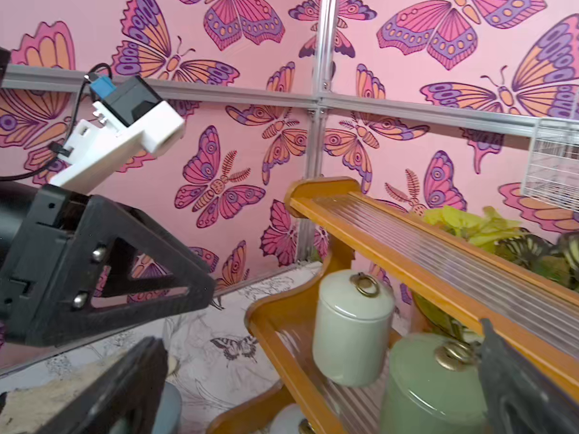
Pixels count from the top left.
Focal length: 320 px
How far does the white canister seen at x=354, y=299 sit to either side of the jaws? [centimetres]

Right: 3.1 centimeters.

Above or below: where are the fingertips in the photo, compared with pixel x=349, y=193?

Below.

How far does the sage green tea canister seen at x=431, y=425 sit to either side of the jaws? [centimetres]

Right: 7.3 centimeters.

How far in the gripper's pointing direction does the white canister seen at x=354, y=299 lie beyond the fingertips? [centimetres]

Around 15.6 centimeters.

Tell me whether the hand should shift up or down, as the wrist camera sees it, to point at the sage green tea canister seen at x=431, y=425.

Down.

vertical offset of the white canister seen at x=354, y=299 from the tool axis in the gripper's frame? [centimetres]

Down: 14.4 centimeters.

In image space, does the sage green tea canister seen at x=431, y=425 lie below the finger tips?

Yes.

